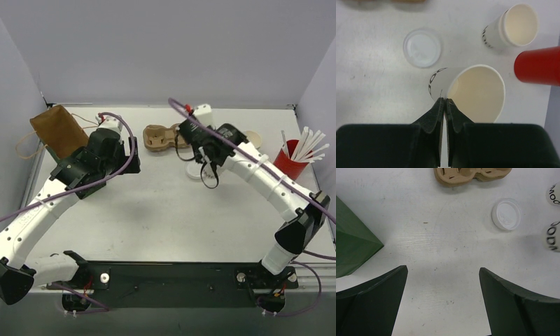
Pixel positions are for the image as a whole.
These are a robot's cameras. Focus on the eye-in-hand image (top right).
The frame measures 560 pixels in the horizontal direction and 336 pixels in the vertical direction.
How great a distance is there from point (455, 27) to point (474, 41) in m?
0.068

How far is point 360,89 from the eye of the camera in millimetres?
339

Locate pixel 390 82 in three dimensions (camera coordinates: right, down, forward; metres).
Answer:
(-0.148, -0.002, 0.355)

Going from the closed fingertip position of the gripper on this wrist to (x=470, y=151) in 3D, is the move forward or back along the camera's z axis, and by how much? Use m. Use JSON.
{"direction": "back", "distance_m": 0.116}

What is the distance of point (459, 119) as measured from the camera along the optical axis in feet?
0.288

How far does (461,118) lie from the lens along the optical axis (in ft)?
0.292

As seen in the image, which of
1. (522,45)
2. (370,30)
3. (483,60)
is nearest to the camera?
(522,45)

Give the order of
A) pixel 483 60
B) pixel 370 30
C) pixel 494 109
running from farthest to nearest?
pixel 483 60
pixel 370 30
pixel 494 109

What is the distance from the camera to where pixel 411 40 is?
0.351 metres

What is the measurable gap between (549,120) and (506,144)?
0.636 meters

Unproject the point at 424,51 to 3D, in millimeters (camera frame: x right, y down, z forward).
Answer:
(-58, -84, 357)

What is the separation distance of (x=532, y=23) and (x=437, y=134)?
0.345m

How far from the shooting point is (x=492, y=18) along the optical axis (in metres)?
0.406

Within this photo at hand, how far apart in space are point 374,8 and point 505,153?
402 mm

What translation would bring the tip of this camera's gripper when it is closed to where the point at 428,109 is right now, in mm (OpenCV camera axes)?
(-50, 54, 240)

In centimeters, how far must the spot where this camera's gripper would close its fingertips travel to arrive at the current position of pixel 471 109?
6.2

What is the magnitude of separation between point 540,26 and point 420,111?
1.550ft

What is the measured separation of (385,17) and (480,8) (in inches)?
10.20

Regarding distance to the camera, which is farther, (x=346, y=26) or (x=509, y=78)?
(x=509, y=78)

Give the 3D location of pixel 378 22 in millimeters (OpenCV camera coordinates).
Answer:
(-167, -148, 332)

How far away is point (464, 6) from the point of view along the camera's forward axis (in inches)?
14.99

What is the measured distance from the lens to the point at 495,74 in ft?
0.535

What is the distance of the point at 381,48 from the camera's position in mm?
340

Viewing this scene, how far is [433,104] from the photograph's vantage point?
1.282 ft

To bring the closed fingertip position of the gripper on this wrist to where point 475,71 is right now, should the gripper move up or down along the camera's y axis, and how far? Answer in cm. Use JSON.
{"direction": "up", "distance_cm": 3.4}

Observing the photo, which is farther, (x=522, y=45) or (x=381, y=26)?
(x=381, y=26)
